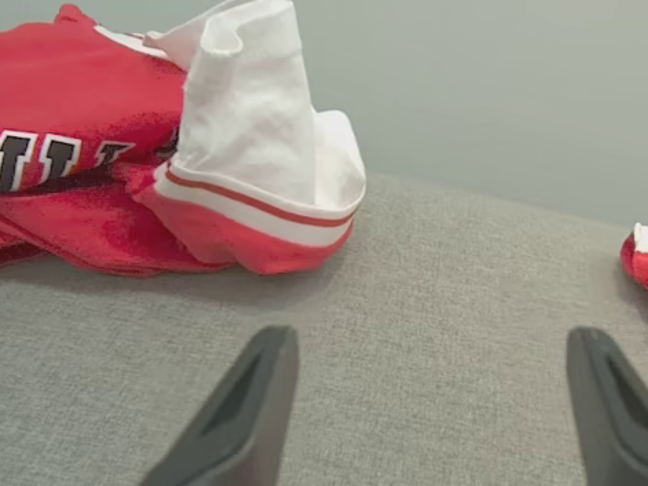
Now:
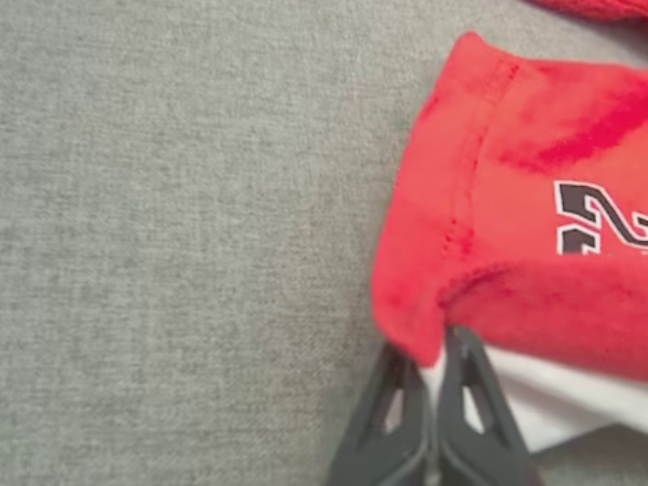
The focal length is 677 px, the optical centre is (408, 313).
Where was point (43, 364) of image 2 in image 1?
out of view
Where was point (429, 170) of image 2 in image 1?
out of view
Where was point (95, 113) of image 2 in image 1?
[426, 479]
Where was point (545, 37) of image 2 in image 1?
out of view
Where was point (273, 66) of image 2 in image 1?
[540, 446]
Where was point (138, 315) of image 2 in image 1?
out of view
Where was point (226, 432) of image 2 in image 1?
out of view
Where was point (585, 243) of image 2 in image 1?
out of view
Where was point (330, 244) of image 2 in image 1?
out of view
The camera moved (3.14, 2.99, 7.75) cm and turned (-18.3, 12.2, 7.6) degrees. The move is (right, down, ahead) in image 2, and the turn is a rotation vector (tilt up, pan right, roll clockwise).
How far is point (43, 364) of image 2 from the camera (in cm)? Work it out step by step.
In image 1: out of view, so can't triangulate
Depth ≈ 11.9 cm
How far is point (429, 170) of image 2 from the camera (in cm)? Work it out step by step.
In image 1: out of view, so can't triangulate
Depth ≈ 14.9 cm
